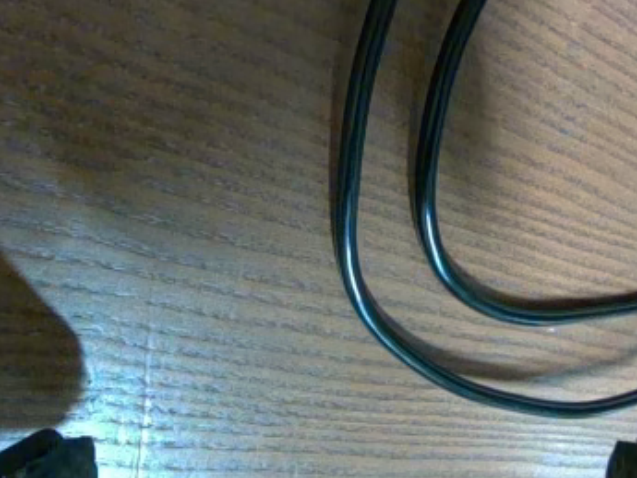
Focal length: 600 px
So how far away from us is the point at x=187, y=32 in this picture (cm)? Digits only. 9.9
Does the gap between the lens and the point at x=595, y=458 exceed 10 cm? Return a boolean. True
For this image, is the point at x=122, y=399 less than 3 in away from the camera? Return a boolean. False
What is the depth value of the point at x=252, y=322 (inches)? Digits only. 4.6
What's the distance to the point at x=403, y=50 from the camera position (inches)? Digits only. 4.6
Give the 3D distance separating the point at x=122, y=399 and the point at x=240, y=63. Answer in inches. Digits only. 2.5
